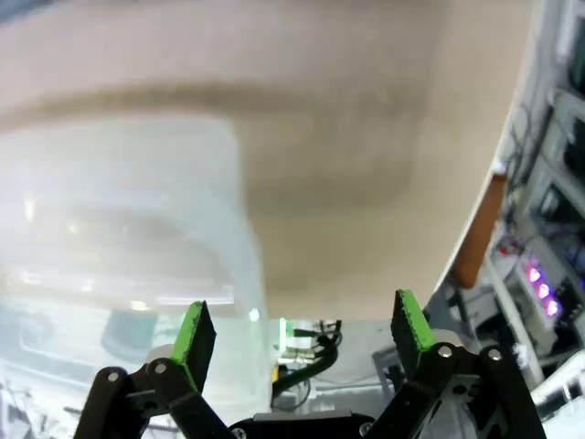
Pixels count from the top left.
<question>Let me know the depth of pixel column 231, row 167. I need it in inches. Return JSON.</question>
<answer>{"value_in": 7.7}</answer>
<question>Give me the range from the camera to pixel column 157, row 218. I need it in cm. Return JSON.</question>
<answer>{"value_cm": 22.0}</answer>
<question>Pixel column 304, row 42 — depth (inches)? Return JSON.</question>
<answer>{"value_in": 5.9}</answer>
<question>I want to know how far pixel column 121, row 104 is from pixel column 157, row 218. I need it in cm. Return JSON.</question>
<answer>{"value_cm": 8.4}</answer>
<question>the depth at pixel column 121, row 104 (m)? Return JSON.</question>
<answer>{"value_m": 0.166}</answer>
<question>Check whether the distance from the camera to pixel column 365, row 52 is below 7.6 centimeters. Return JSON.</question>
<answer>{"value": false}</answer>
